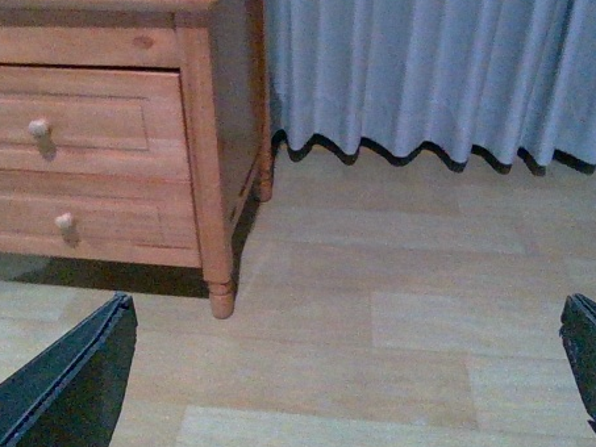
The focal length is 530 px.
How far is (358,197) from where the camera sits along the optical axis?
1178mm

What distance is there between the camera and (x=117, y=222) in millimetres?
717

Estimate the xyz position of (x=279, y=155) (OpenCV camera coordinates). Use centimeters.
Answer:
(-4.7, -17.4, 133.7)

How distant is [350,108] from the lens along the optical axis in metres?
1.074

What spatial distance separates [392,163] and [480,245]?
1.175 feet

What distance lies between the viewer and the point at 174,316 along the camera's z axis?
0.860 m

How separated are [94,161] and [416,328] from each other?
0.539 metres

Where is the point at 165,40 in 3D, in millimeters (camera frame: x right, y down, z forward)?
(-150, -207, 580)

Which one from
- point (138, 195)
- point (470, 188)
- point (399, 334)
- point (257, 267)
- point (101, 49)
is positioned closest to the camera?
point (101, 49)

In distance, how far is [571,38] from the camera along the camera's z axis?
92.1 cm

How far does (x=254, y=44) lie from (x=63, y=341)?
78.8cm

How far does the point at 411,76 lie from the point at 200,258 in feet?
1.854

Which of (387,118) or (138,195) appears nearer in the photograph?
(138,195)

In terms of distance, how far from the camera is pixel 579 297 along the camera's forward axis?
0.098 meters

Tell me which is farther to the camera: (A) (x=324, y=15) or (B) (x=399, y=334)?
(A) (x=324, y=15)

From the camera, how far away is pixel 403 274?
95.3 cm

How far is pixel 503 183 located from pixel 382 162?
0.958ft

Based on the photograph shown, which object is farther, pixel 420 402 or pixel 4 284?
pixel 4 284

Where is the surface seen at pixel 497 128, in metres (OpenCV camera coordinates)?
(0.425, -0.203, 1.099)

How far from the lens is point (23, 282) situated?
91.5cm

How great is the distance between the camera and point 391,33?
0.991m

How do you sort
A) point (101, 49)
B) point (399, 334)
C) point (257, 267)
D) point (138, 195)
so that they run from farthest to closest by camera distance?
point (257, 267), point (399, 334), point (138, 195), point (101, 49)

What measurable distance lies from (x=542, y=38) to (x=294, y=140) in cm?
52.9
